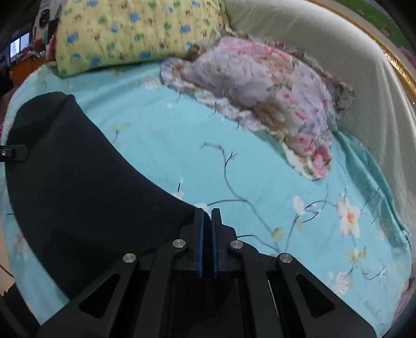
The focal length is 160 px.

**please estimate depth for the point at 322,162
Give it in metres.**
0.298 m

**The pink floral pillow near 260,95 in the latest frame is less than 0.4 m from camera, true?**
yes

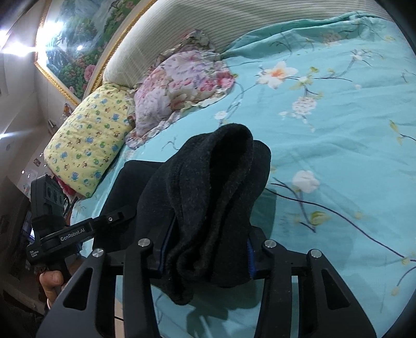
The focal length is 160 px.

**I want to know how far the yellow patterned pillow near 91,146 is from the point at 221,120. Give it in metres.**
0.557 m

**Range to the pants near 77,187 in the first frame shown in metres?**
0.108 m

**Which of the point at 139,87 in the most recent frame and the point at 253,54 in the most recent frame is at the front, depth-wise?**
the point at 253,54 in the most recent frame

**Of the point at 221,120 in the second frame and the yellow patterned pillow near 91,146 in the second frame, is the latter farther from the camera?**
yes

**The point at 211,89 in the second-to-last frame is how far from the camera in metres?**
0.342 m

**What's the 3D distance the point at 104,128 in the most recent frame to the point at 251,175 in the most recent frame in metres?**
0.691 m

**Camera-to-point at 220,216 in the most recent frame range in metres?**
0.088 m

